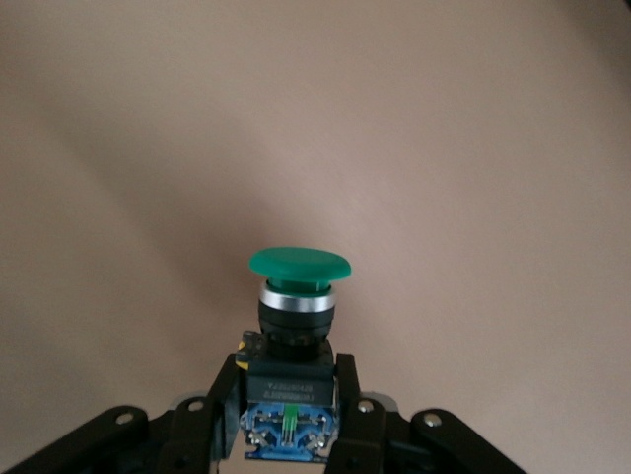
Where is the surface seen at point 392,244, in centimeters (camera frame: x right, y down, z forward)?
(5.7, 0.4, 29.2)

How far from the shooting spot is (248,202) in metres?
0.283

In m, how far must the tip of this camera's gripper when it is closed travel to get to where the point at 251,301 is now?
0.132

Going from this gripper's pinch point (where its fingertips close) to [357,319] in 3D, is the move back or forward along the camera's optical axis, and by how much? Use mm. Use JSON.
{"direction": "forward", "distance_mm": 131}

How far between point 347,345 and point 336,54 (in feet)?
0.715

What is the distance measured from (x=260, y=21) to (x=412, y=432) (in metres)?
0.276

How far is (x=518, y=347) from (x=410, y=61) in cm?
23.8

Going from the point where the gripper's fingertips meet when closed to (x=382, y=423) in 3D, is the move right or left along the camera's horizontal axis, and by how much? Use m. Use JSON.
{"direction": "right", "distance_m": 0.029}

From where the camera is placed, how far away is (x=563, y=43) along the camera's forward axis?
28.6 centimetres

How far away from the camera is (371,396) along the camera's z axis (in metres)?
0.129

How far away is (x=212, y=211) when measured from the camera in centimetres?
28.2

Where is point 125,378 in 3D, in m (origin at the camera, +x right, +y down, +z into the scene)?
(-0.147, 0.107, 0.289)

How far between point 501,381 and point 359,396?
23.6cm

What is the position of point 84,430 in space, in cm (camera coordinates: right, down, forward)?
(-6.5, 5.3, 10.5)

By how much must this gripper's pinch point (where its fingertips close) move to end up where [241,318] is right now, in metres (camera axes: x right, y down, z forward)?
(-0.048, 0.001, 0.126)

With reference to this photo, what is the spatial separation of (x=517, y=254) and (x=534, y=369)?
97 mm

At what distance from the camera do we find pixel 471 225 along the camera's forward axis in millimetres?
294

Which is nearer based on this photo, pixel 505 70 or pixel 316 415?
pixel 316 415

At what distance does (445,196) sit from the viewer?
291 millimetres

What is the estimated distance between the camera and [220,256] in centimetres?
28.5

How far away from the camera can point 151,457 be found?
4.10 inches

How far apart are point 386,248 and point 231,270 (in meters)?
0.119

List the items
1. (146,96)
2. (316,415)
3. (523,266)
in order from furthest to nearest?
(523,266)
(146,96)
(316,415)

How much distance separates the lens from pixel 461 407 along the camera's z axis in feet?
1.006

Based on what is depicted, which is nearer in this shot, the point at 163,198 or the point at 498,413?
the point at 163,198

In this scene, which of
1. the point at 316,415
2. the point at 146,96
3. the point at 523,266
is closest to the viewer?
the point at 316,415
